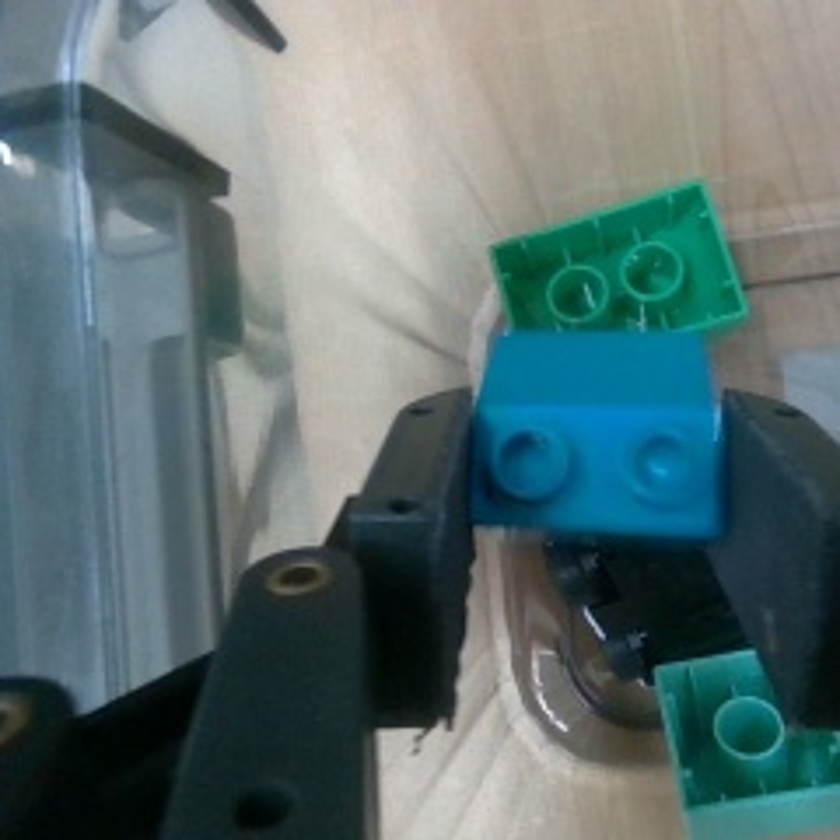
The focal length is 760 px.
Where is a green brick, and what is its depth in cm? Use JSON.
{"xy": [621, 264], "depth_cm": 16.3}
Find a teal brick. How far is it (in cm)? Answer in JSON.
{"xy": [750, 736], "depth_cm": 14.3}
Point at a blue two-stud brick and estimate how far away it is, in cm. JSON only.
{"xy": [603, 460], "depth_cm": 9.8}
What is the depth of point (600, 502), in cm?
9.9
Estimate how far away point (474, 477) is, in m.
0.099
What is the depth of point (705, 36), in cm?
18.9
